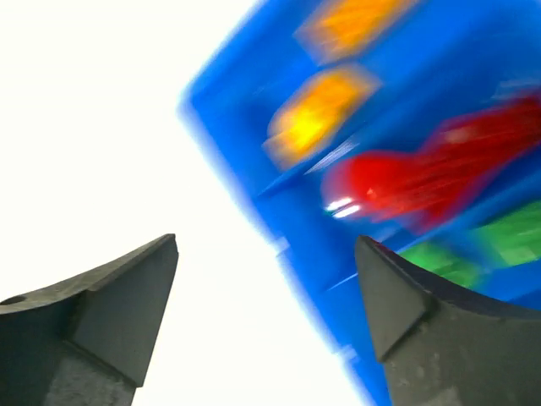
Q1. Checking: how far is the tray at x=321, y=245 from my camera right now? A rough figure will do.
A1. Looks like 11 inches.

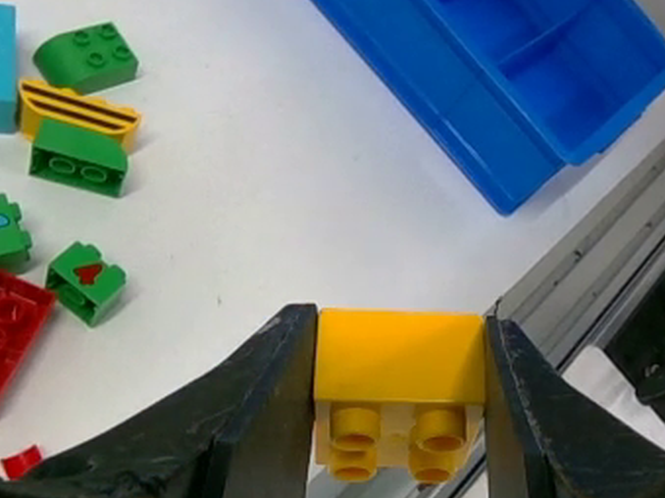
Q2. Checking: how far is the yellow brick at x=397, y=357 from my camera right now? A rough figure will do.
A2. Looks like 5 inches.

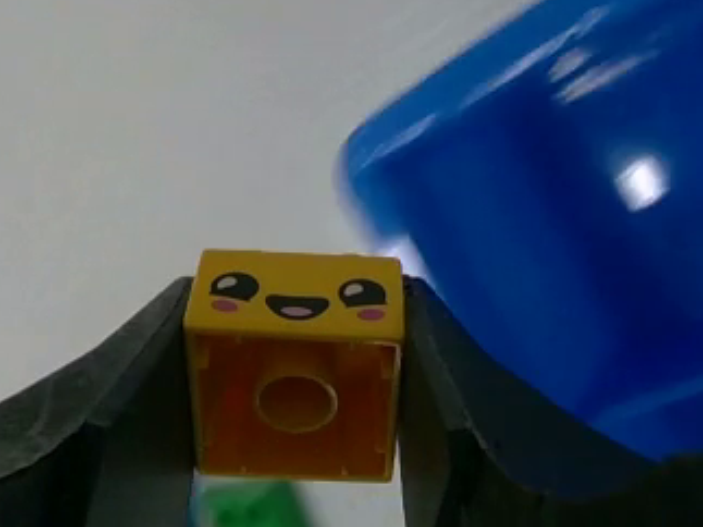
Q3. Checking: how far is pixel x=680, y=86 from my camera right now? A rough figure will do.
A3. Looks like 10 inches.

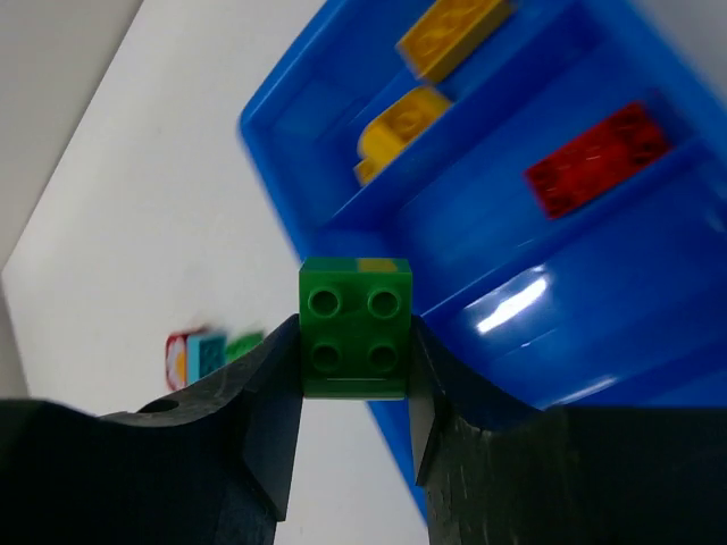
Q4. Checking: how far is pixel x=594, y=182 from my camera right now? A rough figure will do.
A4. Looks like 9 inches.

